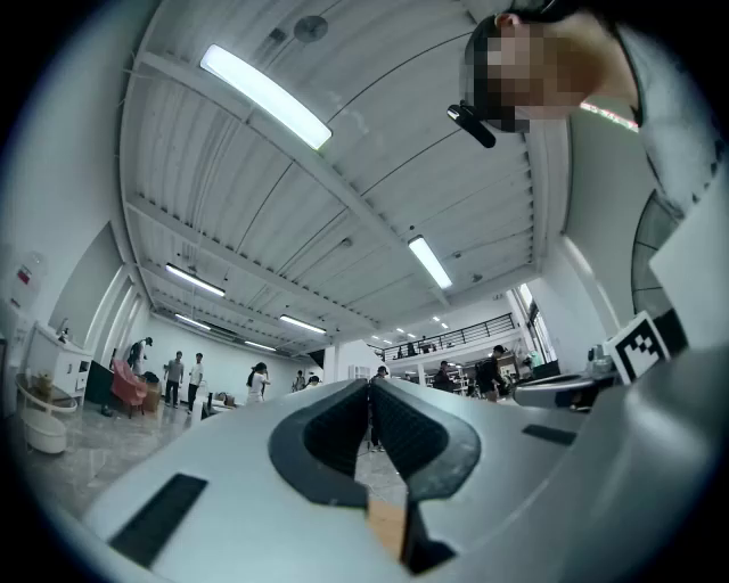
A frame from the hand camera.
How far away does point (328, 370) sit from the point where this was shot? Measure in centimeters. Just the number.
504.2
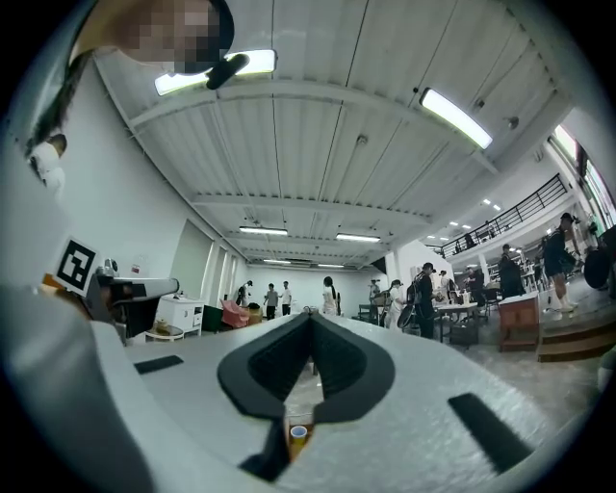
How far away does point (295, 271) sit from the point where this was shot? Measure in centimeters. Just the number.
624.9
